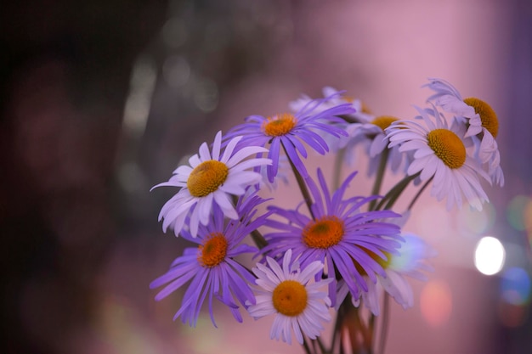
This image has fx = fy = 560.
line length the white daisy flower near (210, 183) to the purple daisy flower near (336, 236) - 4.6 centimetres
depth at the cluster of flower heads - 20.3 centimetres
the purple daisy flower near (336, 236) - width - 4.5 centimetres
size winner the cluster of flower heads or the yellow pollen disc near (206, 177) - the cluster of flower heads
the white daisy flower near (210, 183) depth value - 18.4 centimetres
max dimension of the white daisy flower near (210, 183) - 4.1 centimetres
